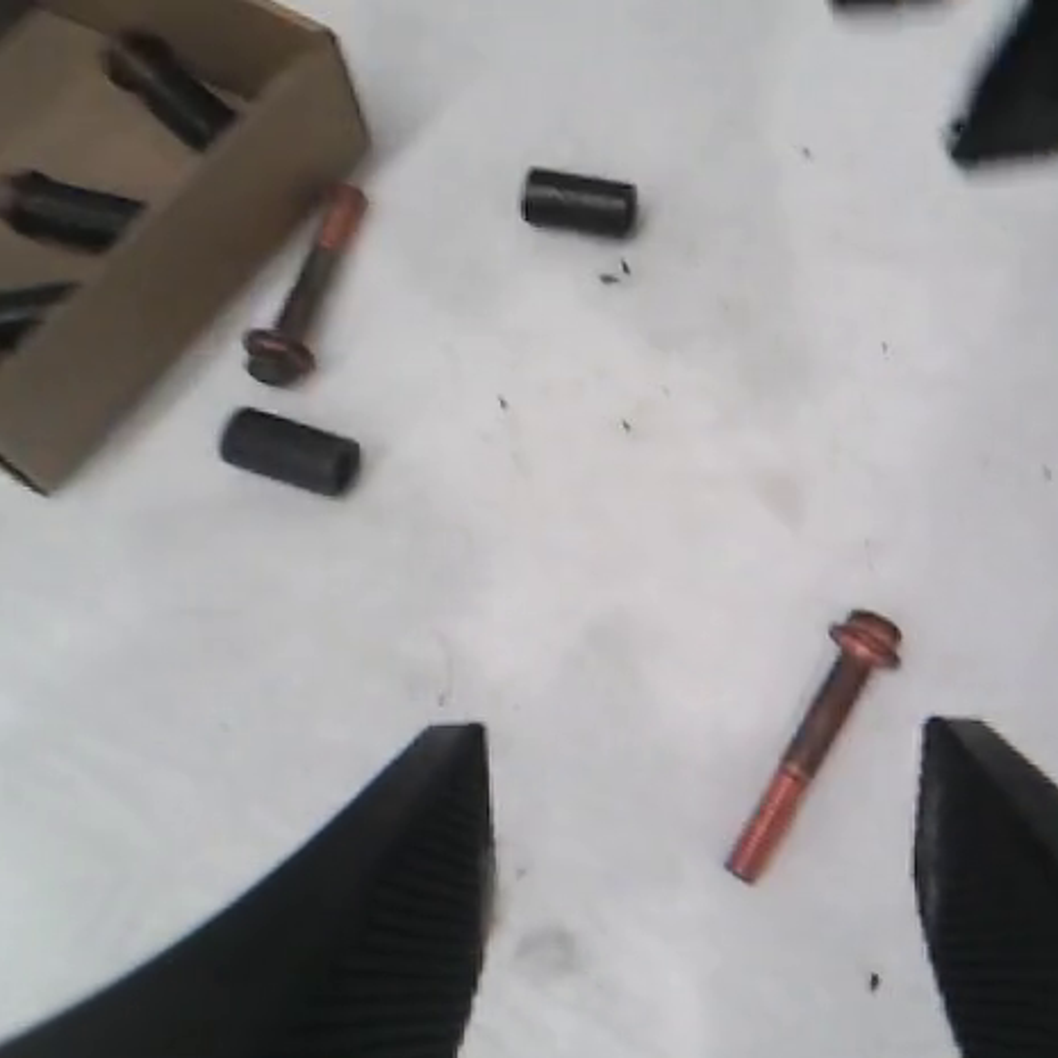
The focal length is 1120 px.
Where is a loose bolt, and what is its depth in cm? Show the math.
Position in the image: (815, 740)
Endpoints: (725, 859), (883, 617)
Size in the image = √((883 - 725)² + (859 - 617)²) = 289 px
Real size ≈ 7.2 cm
Distance from the camera = focal length · real size / size in the image = 1120 · 7.2 / 289 = 27.9 cm
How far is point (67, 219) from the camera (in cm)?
34.5
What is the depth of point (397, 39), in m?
0.397
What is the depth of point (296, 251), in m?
0.355
